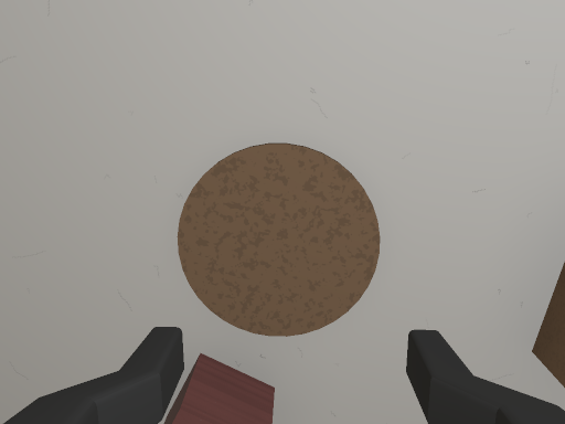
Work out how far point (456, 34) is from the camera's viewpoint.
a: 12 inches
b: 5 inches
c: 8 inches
c

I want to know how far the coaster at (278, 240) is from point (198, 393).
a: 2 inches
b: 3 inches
b

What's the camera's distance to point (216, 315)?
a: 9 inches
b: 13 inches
a

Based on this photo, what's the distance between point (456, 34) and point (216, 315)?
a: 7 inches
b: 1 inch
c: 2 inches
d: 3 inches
a

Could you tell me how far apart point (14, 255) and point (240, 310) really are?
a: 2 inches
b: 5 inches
b

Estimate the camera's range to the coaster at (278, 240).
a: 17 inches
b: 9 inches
b

